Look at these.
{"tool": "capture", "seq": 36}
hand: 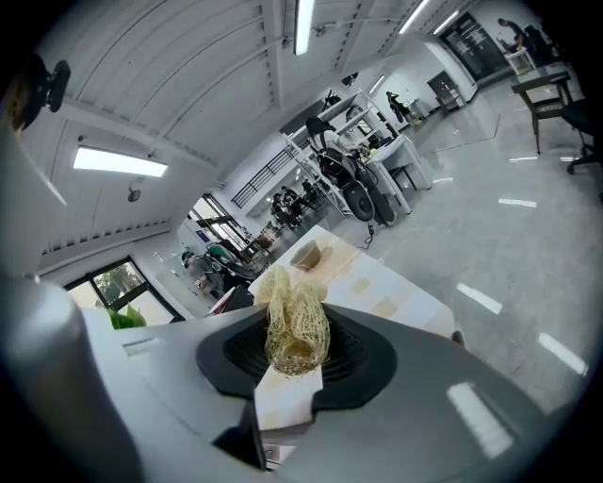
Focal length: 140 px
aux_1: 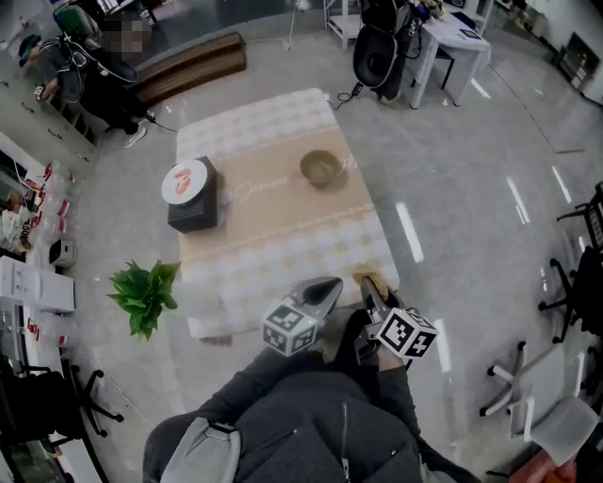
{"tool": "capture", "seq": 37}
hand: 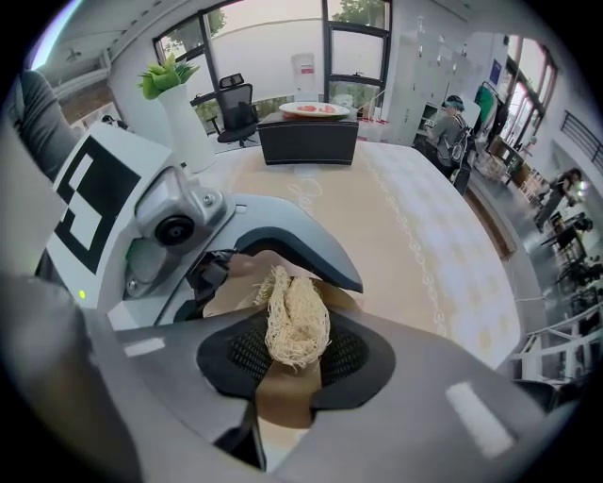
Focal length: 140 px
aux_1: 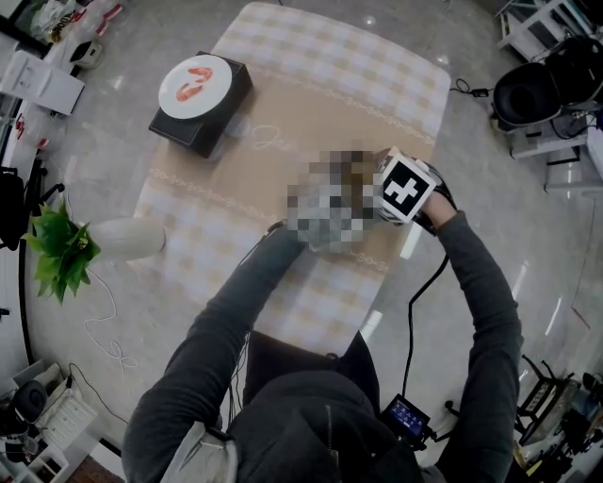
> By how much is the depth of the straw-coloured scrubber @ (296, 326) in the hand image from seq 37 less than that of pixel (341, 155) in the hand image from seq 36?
1.12 m
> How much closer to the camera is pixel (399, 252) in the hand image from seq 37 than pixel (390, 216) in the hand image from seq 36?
1.33 m
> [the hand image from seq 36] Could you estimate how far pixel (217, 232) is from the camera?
About 4.16 m
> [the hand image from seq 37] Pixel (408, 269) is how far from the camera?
About 0.16 m
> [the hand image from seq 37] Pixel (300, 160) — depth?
About 0.30 m
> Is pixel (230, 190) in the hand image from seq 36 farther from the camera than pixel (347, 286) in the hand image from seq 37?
Yes
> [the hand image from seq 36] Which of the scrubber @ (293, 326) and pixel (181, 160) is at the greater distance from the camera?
Pixel (181, 160)
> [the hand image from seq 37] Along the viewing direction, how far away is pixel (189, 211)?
About 0.06 m
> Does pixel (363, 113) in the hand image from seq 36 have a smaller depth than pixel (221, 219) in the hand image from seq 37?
No
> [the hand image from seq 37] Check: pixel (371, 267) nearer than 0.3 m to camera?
Yes
